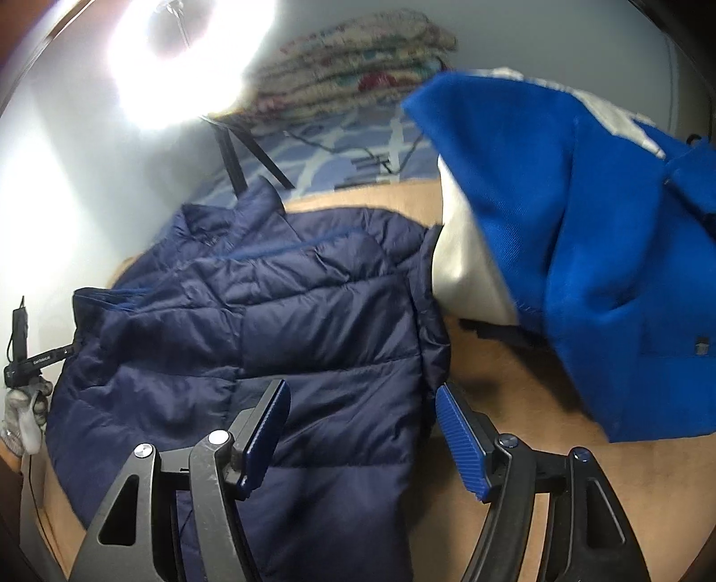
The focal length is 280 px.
Operator: Need to know if the surface at (157, 184) is further from the camera than the surface at (272, 211). True or false?
Robot: True
Operator: Find which of the surface at (376, 313) and the surface at (255, 230) lies farther from the camera.
Robot: The surface at (255, 230)
Operator: In this photo, does the surface at (220, 467) lie less than 13 centimeters from the point the shot was taken from? True or false?
Robot: True
Operator: What is the distance between the camera and the surface at (272, 227)?
Robot: 27.0 centimeters
Operator: distance camera the surface at (182, 418)
Robot: 15.6 centimeters
Operator: How far are the surface at (157, 184) and the surface at (220, 467) from each other?
Robot: 73.8 centimeters
Operator: Using depth, how far is the surface at (182, 418) from the surface at (272, 211)?
Robot: 22.9 centimeters
